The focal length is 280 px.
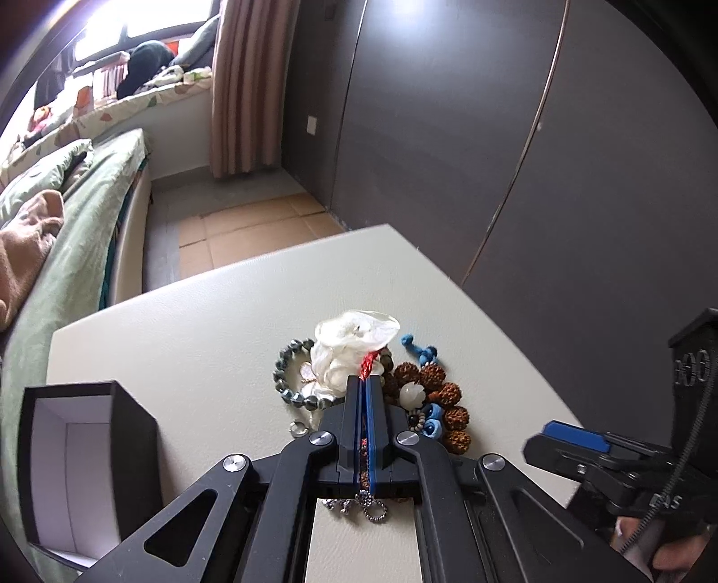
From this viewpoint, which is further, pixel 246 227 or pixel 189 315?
pixel 246 227

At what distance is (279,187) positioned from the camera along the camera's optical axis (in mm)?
1352

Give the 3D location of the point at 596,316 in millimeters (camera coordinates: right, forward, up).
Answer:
(476, 410, -10)

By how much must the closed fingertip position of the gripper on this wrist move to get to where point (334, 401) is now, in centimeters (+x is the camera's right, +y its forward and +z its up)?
(-1.6, 3.1, -1.9)

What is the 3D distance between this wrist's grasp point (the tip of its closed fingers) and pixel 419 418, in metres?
0.061

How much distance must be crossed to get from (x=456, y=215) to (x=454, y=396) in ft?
1.965

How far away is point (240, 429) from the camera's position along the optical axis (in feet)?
0.524

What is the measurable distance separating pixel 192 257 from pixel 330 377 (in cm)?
99.2

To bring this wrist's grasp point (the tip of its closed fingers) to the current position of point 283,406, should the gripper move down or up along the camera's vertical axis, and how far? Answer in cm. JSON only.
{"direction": "down", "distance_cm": 3.1}

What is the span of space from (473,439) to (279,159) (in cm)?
178.3

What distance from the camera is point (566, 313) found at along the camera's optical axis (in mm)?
473

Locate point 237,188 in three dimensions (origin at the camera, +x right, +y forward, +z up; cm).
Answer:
(-67.9, 130.1, 67.8)

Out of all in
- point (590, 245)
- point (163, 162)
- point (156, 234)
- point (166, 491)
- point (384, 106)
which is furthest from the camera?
point (163, 162)

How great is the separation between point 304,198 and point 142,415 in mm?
1336

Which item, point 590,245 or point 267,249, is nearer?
point 590,245

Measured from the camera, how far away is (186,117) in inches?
39.39

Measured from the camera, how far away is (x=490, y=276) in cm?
62.6

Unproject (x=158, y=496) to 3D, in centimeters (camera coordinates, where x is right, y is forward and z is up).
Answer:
(-12.6, 10.7, -11.5)

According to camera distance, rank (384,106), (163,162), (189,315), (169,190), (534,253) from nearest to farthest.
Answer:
(189,315) → (534,253) → (384,106) → (163,162) → (169,190)

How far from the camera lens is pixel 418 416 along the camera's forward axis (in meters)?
0.166

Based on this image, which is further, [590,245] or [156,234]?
[156,234]

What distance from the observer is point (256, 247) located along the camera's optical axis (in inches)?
38.63

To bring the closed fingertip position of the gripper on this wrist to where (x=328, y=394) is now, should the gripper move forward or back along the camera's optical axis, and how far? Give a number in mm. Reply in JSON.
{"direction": "forward", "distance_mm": 33}

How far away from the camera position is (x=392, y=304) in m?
0.255

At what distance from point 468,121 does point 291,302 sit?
23.84 inches

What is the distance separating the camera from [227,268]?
25.5cm

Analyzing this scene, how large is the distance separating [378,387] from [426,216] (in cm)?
72.3
